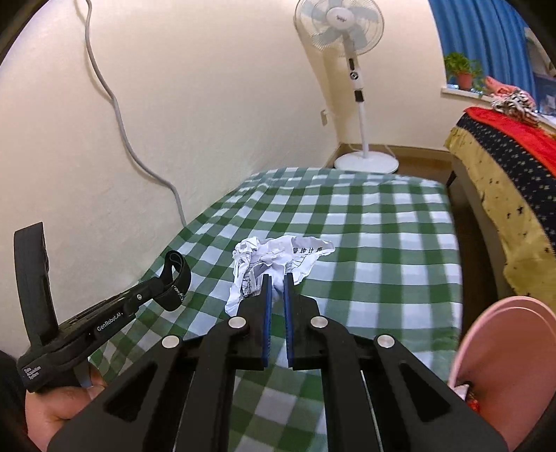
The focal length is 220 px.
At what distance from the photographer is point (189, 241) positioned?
1.218 ft

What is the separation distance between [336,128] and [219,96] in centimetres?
104.5

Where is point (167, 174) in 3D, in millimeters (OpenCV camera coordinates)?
(-209, -98, 363)

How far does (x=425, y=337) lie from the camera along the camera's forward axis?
0.152 meters

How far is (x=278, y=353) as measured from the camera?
193 millimetres

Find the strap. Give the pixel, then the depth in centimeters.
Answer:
[179, 272], 23.0 centimeters

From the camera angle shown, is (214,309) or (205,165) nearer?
(214,309)

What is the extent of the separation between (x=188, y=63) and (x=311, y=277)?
48.5cm

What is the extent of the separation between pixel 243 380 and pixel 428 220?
0.329 meters

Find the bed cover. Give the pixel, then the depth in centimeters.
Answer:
(382, 251), 26.0 centimeters

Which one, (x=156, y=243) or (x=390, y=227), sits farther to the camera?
(x=156, y=243)

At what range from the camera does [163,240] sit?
374 millimetres

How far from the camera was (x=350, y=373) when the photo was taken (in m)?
0.051

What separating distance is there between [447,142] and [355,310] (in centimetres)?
103.0

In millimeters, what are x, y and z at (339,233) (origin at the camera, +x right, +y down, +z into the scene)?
(93, 11, 315)

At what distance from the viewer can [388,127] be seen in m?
1.143

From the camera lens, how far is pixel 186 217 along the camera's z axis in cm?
41.8

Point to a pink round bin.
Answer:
(504,353)

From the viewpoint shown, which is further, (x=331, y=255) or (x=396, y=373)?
(x=331, y=255)

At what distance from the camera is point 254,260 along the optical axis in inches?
5.21

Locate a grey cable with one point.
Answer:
(116, 107)

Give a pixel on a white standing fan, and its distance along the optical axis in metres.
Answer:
[361, 103], 0.973 metres

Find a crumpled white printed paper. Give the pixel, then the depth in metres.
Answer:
(273, 252), 0.137 metres
